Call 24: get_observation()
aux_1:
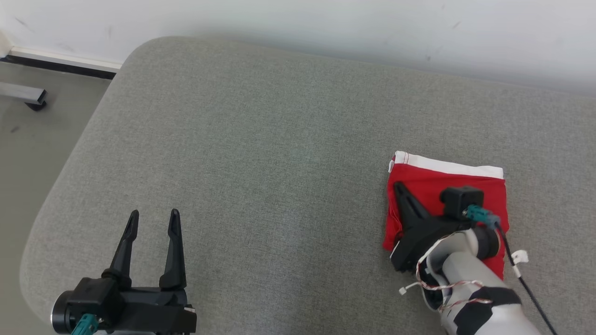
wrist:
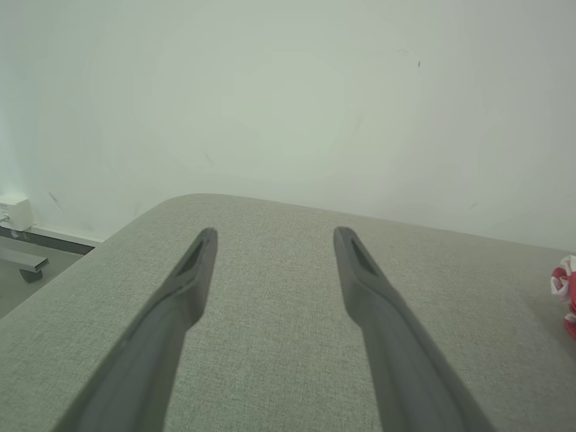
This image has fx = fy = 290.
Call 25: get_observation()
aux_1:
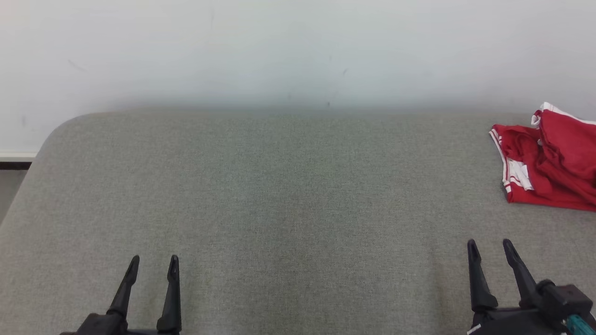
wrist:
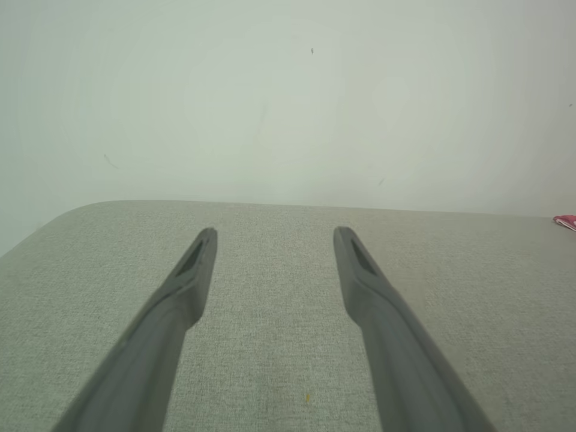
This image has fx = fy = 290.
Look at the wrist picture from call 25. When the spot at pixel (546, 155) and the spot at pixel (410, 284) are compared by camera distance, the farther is the spot at pixel (546, 155).
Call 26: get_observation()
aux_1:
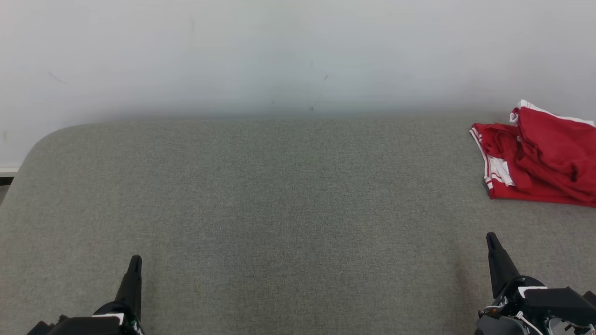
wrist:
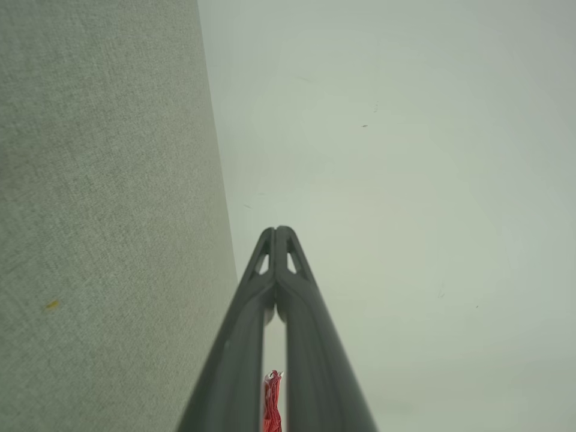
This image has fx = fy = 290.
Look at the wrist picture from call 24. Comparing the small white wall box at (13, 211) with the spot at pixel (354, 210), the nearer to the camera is the spot at pixel (354, 210).
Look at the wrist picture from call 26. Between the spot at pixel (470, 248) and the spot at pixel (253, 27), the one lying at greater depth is the spot at pixel (470, 248).
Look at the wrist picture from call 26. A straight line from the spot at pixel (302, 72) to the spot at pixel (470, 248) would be 39 centimeters long.
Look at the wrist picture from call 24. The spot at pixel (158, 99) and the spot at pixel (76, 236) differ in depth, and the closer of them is the spot at pixel (158, 99).
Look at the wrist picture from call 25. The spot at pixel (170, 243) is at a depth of 35 centimeters.
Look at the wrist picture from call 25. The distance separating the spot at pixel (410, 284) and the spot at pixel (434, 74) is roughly 46 centimeters.
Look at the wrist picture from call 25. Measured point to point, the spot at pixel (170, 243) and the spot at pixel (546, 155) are 81 centimeters apart.
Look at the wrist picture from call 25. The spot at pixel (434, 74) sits 58 centimeters from the camera.
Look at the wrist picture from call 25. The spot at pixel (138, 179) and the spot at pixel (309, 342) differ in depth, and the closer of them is the spot at pixel (309, 342).
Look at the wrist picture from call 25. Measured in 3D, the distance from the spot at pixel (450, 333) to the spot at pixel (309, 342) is 13 centimeters.
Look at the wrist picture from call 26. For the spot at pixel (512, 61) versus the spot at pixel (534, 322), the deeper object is the spot at pixel (534, 322).
